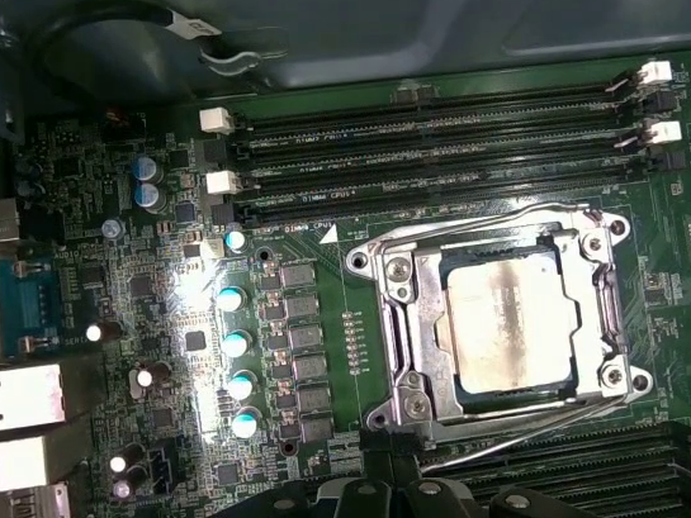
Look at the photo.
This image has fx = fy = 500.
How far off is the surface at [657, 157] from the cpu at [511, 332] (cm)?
7.7 centimeters
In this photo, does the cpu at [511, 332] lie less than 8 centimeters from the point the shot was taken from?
No
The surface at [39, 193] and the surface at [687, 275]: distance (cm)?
23.4 centimeters
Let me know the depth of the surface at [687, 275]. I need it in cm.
18.0 centimeters
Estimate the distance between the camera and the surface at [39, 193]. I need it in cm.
17.4 centimeters
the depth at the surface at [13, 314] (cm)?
16.2 centimeters
